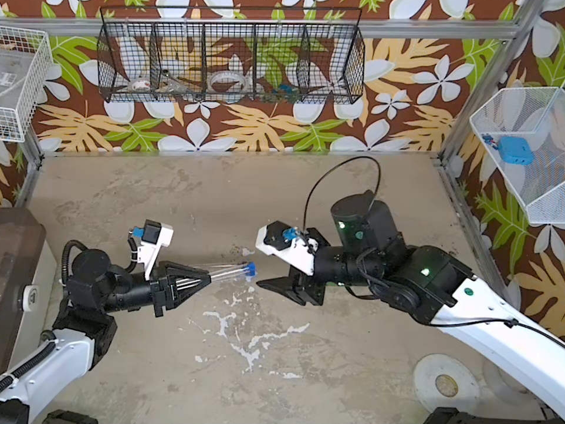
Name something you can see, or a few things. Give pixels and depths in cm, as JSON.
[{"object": "blue object in basket", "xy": [513, 150], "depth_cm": 87.1}, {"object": "black wire basket", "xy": [154, 55], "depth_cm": 98.8}, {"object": "white tape roll", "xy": [439, 380], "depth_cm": 83.8}]
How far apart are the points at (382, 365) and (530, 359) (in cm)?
46.2
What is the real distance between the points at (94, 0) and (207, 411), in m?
0.867
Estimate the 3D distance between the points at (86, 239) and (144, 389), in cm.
38.7
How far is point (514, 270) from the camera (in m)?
0.998
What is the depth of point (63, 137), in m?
1.235
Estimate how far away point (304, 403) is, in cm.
82.0
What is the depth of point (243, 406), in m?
0.817
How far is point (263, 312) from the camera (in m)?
0.933
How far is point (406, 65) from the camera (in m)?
1.043
